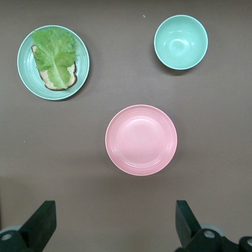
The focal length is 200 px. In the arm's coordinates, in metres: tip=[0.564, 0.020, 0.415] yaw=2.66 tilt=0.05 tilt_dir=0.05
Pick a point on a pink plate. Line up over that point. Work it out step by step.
Pink plate: at (141, 139)
Where the gripper would land: (131, 133)
Gap right in the image: about 0.027 m
Gap up in the image: about -0.019 m
Image right, in the arm's axes = (cos(yaw), sin(yaw)) = (cos(2.66), sin(2.66)) = (-0.886, 0.463)
Image up, in the arm's axes = (-sin(yaw), cos(yaw)) = (-0.463, -0.886)
Move = gap right * image right + gap up * image up = 0.027 * (-0.886, 0.463) + (-0.019) * (-0.463, -0.886) = (-0.015, 0.029) m
New position = tip + move = (0.564, 0.020) + (-0.015, 0.029) = (0.549, 0.049) m
Distance to move = sqrt((-0.015)^2 + 0.029^2) = 0.033 m
Lined up already (within 0.02 m)? 0.033 >= 0.02, so no
